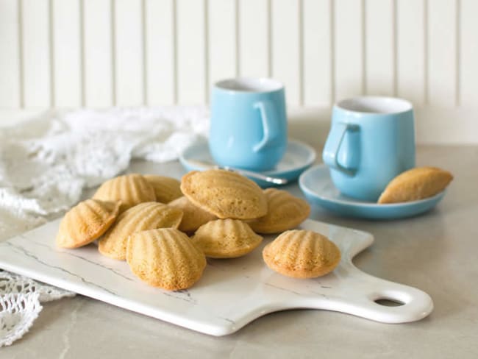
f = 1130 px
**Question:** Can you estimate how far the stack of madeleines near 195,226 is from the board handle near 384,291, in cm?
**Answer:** about 18.3 cm

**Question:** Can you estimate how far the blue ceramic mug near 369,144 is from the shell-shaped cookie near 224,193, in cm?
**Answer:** about 18.2 cm

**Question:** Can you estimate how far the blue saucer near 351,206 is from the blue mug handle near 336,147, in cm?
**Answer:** about 5.9 cm

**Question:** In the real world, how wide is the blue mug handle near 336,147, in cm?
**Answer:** about 3.3 cm

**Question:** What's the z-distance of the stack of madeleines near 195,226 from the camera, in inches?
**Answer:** about 38.8 in

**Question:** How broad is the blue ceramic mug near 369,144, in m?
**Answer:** about 0.089 m

